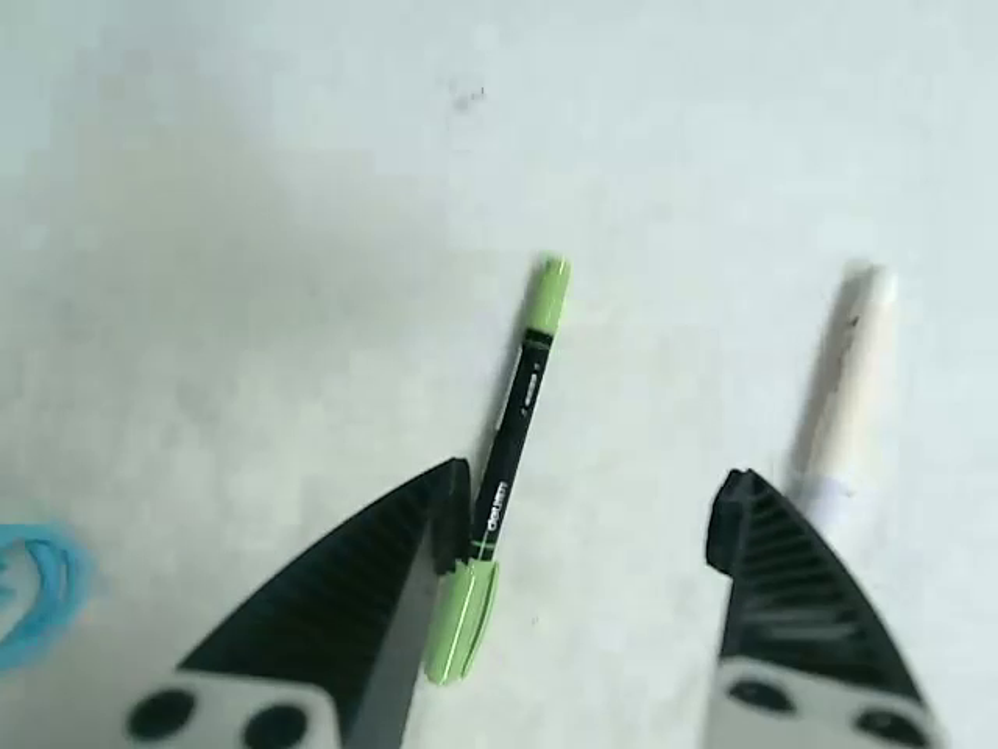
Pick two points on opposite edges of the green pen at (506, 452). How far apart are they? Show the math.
Actual size ≈ 14.5 cm
Opposite edges: (443, 683), (560, 260)
Size in the image = √((560 − 443)² + (683 − 260)²) = 439 px
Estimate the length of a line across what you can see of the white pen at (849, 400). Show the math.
Actual size ≈ 1.7 cm
Opposite edges: (821, 396), (873, 405)
Size in the image = √((873 − 821)² + (405 − 396)²) = 53 px
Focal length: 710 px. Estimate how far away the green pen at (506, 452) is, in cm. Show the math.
Depth = focal length × actual size / size in the image = 710 × 14.5 / 439 = 23.5 cm
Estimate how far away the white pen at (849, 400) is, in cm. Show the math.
Depth = focal length × actual size / size in the image = 710 × 1.7 / 53 = 22.8 cm
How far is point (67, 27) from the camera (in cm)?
24.7
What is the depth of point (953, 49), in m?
0.243
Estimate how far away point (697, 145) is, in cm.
24.3
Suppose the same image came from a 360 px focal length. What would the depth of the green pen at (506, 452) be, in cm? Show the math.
Depth = focal length × actual size / size in the image = 360 × 14.5 / 439 = 11.9 cm
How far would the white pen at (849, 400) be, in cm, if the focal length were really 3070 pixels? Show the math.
Depth = focal length × actual size / size in the image = 3070 × 1.7 / 53 = 98.5 cm
